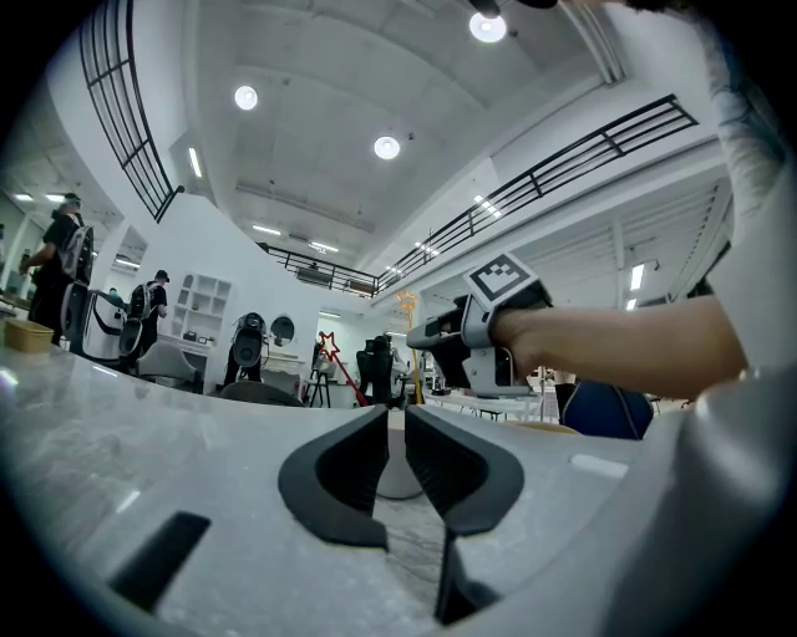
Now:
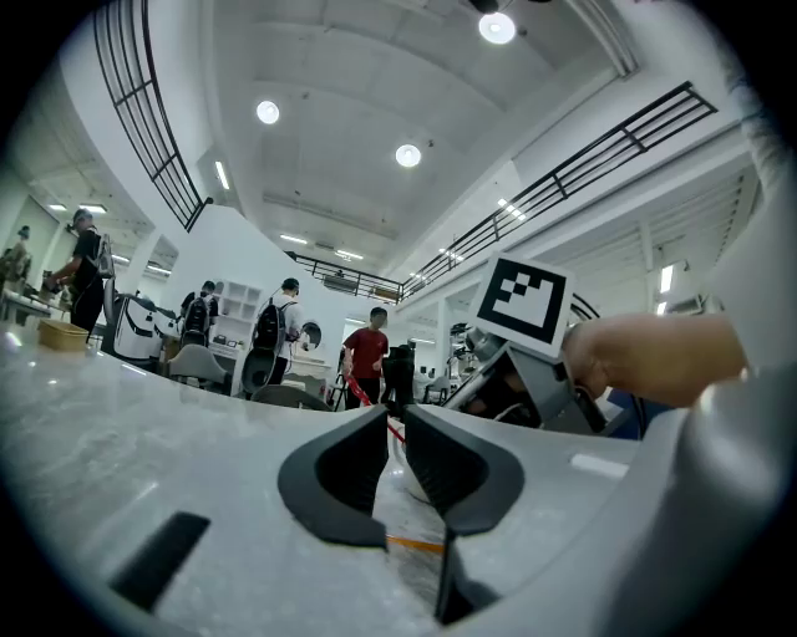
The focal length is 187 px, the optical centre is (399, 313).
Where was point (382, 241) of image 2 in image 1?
[358, 234]
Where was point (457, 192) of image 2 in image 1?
[435, 186]
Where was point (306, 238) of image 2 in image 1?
[280, 229]
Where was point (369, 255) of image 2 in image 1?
[344, 248]
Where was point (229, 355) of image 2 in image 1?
[200, 352]
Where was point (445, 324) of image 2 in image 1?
[419, 317]
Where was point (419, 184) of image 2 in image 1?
[396, 177]
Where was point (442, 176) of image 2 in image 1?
[421, 170]
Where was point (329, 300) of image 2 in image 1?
[302, 293]
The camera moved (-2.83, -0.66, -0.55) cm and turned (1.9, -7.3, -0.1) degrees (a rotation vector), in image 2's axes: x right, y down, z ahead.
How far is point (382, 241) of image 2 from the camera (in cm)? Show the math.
Match in image 1: (358, 234)
Lens distortion: small
Without the rotation = (358, 234) rotated by (-1.9, 7.3, 0.1) degrees = (383, 243)
Parallax in y = 243 - 241 = 2 px, too small to triangulate
Depth by eye: about 757.8 cm
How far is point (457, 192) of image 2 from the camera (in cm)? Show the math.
Match in image 1: (435, 186)
Lens distortion: too large to triangulate
Depth by eye: about 484.4 cm
